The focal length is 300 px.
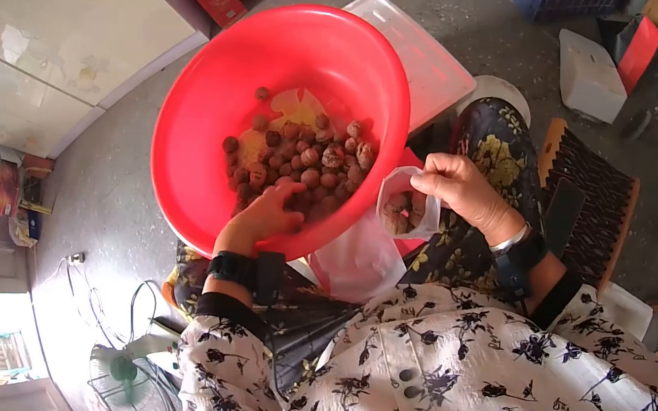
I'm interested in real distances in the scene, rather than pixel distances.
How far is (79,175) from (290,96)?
1.727 meters

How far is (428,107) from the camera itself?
575 mm

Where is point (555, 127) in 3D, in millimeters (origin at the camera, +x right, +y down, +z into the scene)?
(473, -164, 494)

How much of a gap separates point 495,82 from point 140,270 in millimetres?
1524

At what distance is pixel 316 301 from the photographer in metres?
0.484

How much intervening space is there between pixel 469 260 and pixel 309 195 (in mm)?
290

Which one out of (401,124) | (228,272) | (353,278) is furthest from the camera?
(353,278)

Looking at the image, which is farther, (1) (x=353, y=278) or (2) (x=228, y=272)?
(1) (x=353, y=278)

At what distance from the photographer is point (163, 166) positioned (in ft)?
1.791

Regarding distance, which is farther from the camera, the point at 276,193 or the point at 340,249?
the point at 340,249

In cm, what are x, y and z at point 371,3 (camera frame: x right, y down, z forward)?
(9.7, -50.9, 63.8)

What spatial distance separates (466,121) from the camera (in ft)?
1.401

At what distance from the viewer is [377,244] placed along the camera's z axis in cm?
52.9

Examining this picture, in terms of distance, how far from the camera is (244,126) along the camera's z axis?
0.653 metres

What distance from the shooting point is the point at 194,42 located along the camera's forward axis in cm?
121.6

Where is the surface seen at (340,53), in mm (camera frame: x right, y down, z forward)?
(19, -302, 551)

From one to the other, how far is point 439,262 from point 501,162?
17.1 cm

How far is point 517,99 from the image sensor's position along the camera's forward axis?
688mm

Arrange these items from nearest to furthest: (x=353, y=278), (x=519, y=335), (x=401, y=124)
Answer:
(x=519, y=335) → (x=401, y=124) → (x=353, y=278)

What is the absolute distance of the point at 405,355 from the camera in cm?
26.5

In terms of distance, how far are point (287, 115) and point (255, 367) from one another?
513mm

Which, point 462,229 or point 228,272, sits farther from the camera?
point 462,229

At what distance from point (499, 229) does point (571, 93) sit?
0.746 metres
